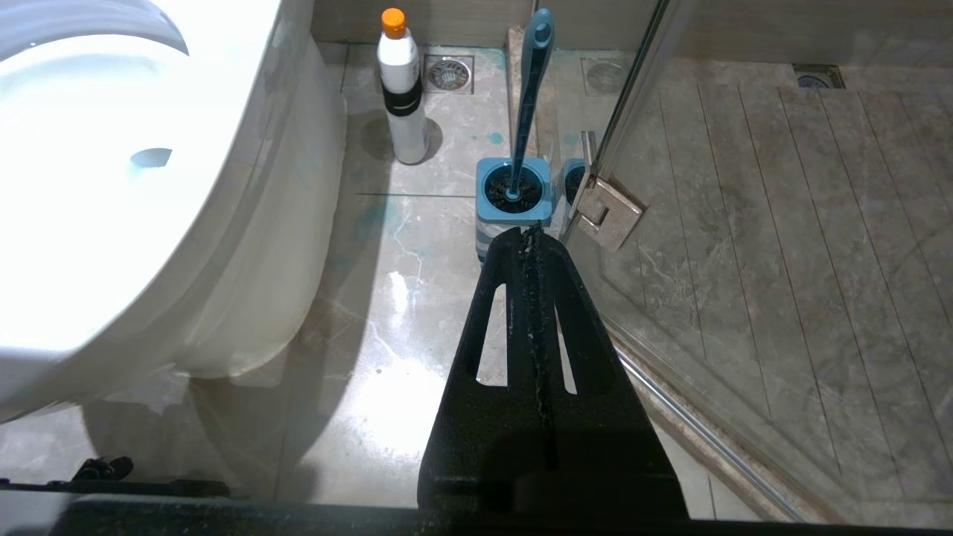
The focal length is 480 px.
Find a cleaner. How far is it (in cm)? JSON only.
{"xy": [398, 56], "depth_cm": 64.1}
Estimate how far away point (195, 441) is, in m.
0.65
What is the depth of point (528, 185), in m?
0.63
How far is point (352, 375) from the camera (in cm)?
68.8
